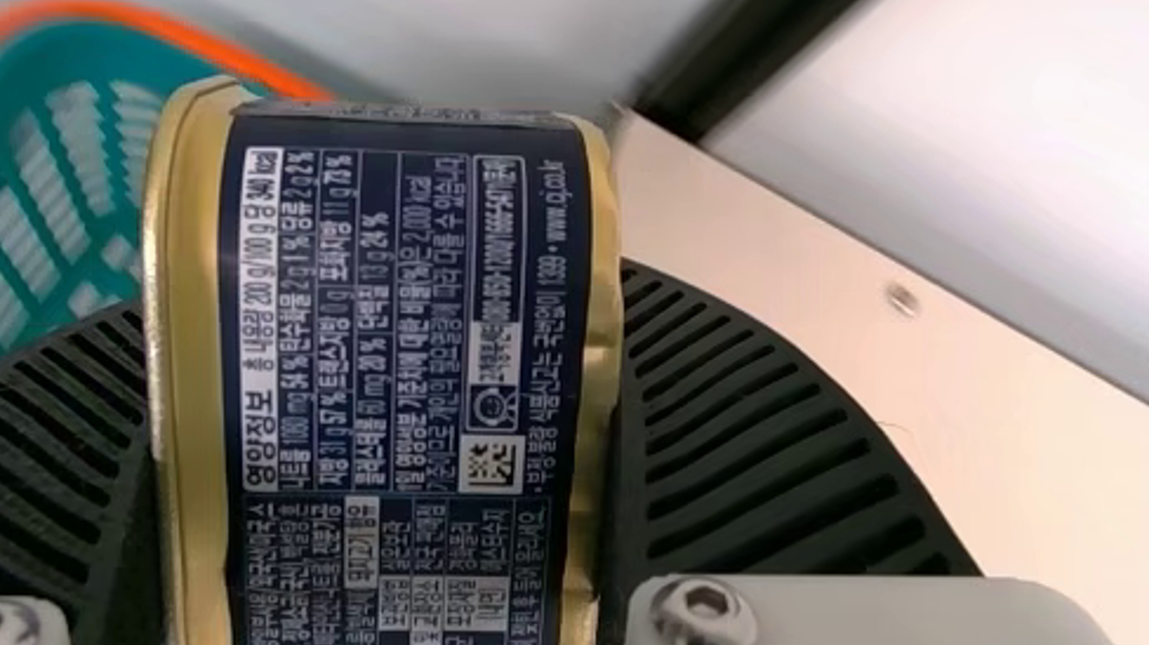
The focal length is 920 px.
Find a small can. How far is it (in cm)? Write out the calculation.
Pixel: (380, 283)
Endpoints: (160, 463), (606, 442)
Apparent size = √((606 - 160)² + (463 - 442)²) = 446 px
Physical size ≈ 4.8 cm
Distance from the camera = focal length × physical size / apparent size = 920 × 4.8 / 446 = 9.9 cm
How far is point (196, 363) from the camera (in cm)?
9.5
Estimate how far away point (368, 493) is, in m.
0.099
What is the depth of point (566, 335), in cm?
9.8
